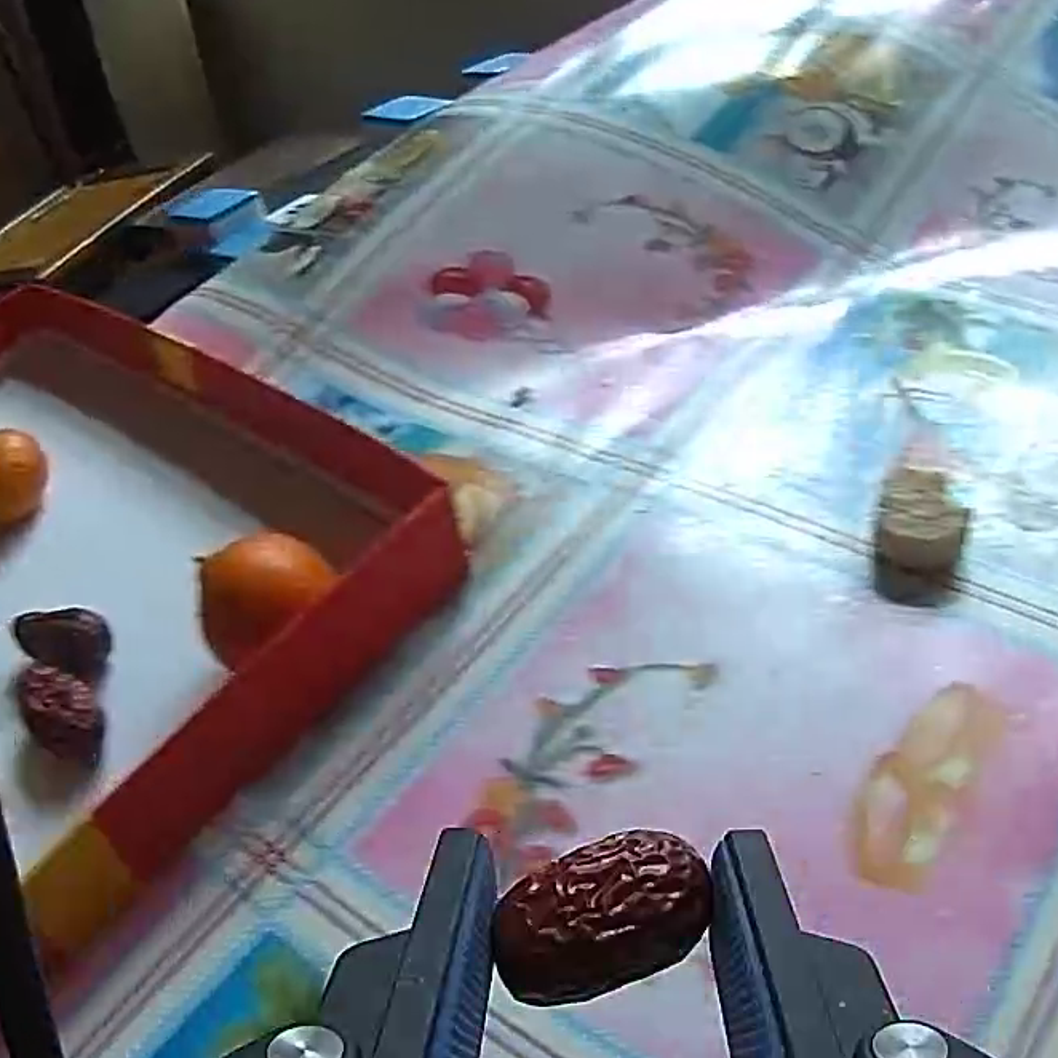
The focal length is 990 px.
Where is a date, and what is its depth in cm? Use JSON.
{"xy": [617, 911], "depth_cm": 11.3}
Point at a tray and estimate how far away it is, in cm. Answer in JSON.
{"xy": [128, 427], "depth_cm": 31.3}
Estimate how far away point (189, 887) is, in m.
0.199
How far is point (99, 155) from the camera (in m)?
1.587
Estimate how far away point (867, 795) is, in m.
0.195
